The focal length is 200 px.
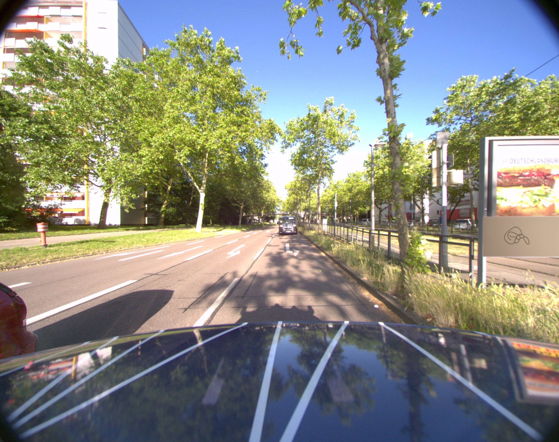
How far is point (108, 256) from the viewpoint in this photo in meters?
10.4

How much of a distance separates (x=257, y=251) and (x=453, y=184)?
8752 millimetres

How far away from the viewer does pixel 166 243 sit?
1518 cm

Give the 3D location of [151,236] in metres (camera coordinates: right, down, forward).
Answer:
(-10.82, 1.15, 16.47)

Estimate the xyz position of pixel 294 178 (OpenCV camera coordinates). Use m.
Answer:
(1.88, -6.22, 27.38)

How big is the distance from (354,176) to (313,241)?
3358 centimetres

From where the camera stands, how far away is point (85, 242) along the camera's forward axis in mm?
12207

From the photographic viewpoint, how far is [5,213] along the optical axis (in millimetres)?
13477

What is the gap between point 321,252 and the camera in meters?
9.06

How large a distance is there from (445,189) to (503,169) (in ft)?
8.50

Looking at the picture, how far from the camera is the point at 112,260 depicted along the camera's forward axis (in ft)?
30.9

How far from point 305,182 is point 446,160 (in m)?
22.1

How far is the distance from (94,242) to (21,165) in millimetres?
9283

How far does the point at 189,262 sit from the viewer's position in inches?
336

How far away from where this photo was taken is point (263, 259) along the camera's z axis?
8.69 meters

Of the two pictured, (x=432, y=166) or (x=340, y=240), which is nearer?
(x=432, y=166)

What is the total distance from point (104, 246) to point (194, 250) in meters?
5.18

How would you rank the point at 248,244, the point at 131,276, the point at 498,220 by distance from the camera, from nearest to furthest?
the point at 498,220 < the point at 131,276 < the point at 248,244

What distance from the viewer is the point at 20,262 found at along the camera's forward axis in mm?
7835

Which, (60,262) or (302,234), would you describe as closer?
(60,262)

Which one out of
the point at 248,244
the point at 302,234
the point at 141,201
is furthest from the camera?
the point at 141,201

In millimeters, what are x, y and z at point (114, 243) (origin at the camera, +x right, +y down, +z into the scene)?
(-10820, 1345, 12782)

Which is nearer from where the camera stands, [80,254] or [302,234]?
[80,254]
